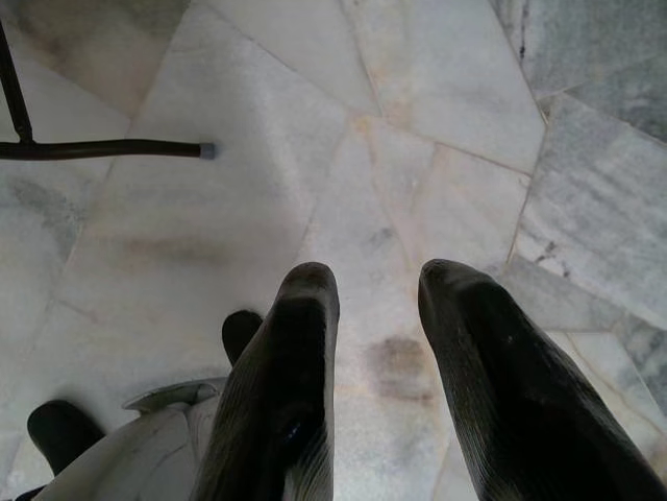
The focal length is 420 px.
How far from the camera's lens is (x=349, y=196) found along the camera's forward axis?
0.701 m

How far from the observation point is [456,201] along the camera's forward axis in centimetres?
71.1

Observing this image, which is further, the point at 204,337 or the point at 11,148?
the point at 204,337

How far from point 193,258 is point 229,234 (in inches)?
2.73

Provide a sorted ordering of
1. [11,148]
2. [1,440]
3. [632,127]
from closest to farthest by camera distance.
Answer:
[11,148] → [1,440] → [632,127]

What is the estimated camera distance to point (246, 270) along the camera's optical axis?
26.67 inches

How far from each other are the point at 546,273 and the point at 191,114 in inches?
25.90

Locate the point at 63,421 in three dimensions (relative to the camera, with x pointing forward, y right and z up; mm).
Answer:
(616, -400, -258)

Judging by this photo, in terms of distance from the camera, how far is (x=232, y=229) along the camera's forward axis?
0.684 m

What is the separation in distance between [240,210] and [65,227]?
0.281 meters

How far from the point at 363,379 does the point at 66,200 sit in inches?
22.01

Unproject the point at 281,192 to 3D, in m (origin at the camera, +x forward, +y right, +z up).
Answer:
(0.695, -0.086, 0.088)

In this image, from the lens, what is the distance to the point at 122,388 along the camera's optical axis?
64.7cm

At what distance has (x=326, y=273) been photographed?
0.360 feet

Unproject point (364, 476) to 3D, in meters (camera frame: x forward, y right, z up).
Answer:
(0.653, 0.048, -0.360)

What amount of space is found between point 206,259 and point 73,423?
1.009 feet

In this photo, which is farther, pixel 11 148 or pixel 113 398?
pixel 113 398

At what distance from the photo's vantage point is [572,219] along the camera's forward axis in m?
0.720

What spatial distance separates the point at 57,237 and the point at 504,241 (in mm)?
734

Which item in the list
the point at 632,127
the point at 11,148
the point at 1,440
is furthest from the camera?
the point at 632,127

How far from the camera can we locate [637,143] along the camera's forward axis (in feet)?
2.419

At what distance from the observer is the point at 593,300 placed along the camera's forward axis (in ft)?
2.313

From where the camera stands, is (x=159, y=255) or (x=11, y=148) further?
(x=159, y=255)
